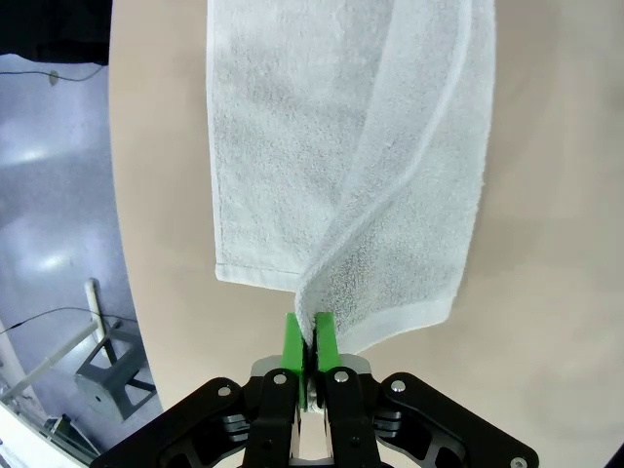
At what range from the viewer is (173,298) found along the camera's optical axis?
313 millimetres

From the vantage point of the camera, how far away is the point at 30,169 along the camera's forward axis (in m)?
1.413

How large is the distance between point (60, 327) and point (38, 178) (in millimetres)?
934

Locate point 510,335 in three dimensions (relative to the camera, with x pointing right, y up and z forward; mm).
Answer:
(162, -77, 248)

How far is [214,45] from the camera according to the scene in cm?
22.4

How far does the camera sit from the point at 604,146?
0.182m

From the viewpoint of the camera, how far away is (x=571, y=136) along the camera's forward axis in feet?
0.617

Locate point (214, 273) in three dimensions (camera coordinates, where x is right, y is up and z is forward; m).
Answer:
(-0.082, -0.028, 0.291)

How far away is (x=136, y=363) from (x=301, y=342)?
1.600 meters

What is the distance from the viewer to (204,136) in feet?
0.825

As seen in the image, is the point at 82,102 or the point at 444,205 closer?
the point at 444,205

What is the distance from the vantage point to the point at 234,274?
0.285 metres

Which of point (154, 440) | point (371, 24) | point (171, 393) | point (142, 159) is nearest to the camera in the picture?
point (154, 440)

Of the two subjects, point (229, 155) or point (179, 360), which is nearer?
point (229, 155)

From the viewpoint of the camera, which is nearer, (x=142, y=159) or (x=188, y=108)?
(x=188, y=108)

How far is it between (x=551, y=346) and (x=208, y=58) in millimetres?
358

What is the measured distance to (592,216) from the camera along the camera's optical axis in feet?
0.659

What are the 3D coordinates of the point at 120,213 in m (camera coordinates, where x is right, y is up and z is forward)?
(-0.177, 0.025, 0.296)

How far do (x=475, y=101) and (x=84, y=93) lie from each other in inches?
61.43

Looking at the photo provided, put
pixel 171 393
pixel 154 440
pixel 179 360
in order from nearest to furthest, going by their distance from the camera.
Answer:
pixel 154 440, pixel 179 360, pixel 171 393

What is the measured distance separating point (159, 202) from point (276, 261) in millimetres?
113

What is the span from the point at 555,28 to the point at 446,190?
0.144 m

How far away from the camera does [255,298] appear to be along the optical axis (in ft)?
0.947
